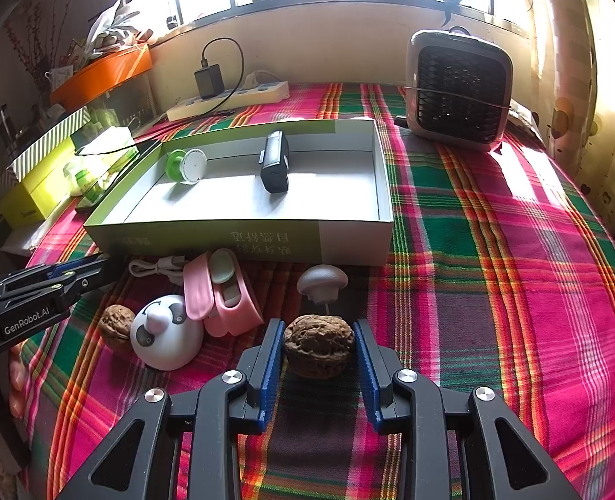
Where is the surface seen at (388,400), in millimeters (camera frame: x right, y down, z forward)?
(24, 45, 66)

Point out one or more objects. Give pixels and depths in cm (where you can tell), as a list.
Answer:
- walnut (319, 346): 9.9 cm
- open cardboard box (357, 243): 13.4 cm
- pink case (222, 292): 12.5 cm
- small fan heater (459, 89): 19.2 cm
- coiled white cable (160, 269)

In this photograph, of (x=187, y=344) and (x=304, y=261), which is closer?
(x=187, y=344)

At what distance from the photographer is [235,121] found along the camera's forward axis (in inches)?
13.74

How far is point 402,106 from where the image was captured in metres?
0.35

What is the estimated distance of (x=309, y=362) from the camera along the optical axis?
3.87 inches

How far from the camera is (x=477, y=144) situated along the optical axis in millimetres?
224

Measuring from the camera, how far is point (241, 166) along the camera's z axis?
0.803 ft

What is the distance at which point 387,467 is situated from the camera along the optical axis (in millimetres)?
78

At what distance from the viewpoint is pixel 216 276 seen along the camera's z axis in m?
0.13

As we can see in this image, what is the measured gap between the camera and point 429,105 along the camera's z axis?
0.22m

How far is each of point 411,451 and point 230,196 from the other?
0.699 feet

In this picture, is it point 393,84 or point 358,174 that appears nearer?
point 358,174

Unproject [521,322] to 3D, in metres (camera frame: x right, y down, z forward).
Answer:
(0.125, 0.041, 0.110)

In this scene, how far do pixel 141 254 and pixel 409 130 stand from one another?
12.12 inches

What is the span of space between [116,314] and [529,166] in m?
0.42

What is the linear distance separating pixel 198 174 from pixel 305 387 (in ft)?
0.71

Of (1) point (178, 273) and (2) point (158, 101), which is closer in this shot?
(1) point (178, 273)
